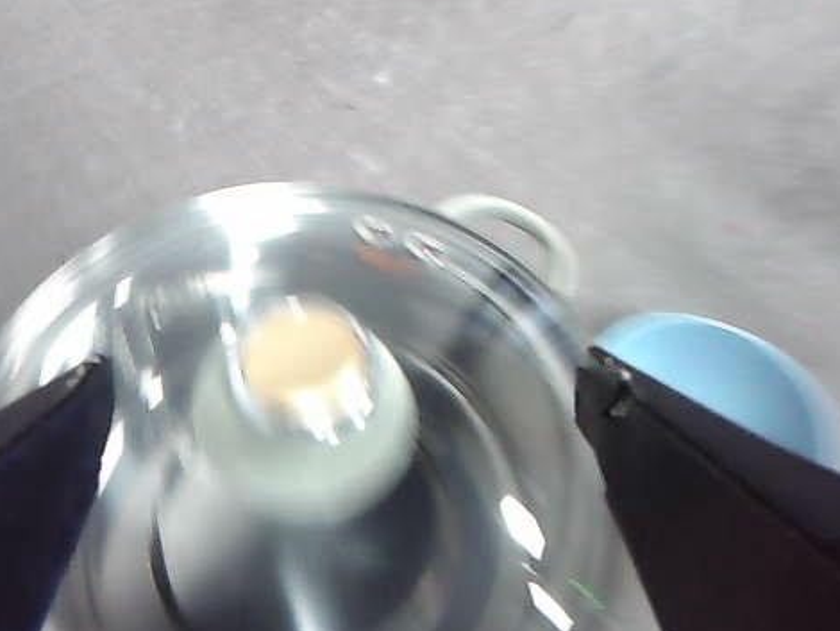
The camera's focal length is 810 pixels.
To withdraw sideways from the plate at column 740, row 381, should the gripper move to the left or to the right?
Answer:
Left.
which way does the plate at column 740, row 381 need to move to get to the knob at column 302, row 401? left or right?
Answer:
Left.
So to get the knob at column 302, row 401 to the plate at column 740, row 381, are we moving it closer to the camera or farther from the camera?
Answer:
Farther.
